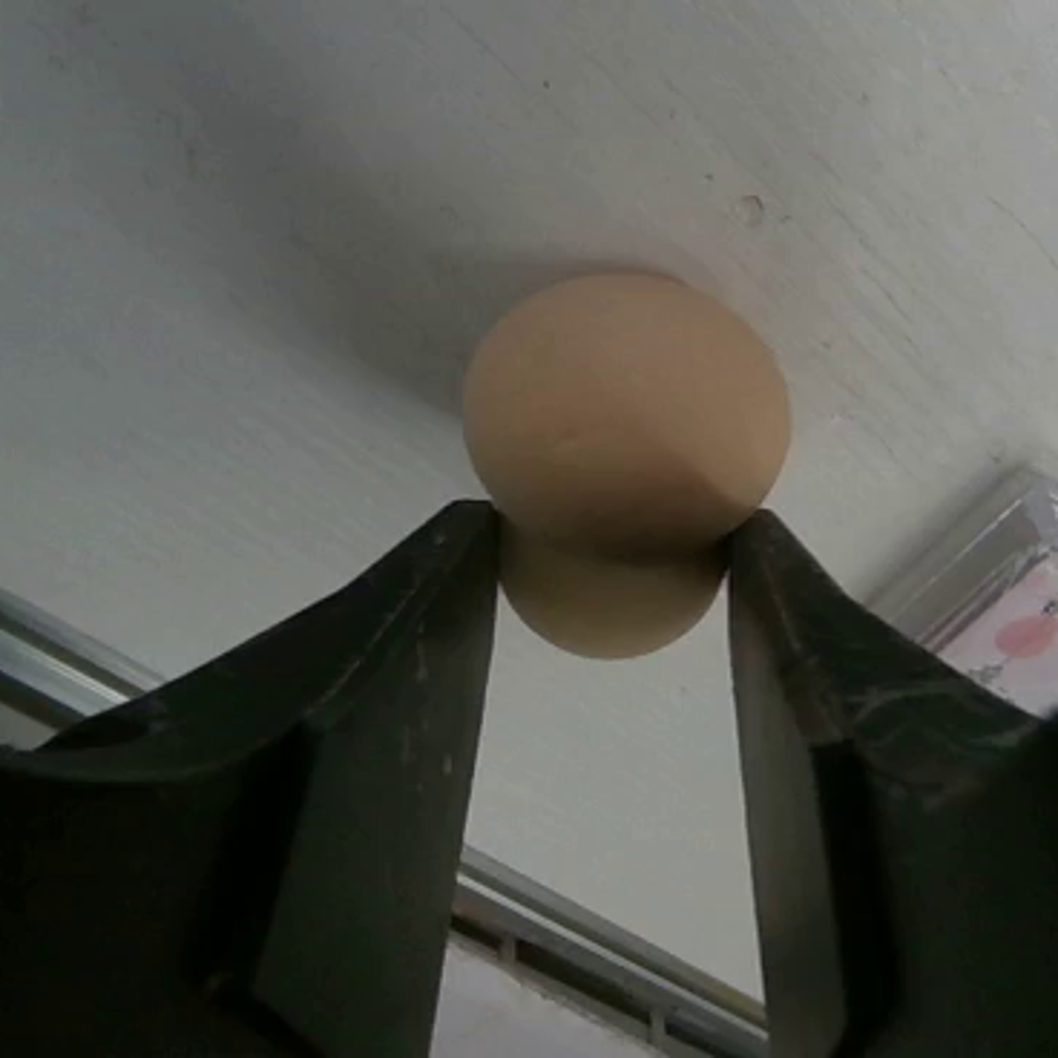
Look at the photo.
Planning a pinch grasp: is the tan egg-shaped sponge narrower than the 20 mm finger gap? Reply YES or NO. NO.
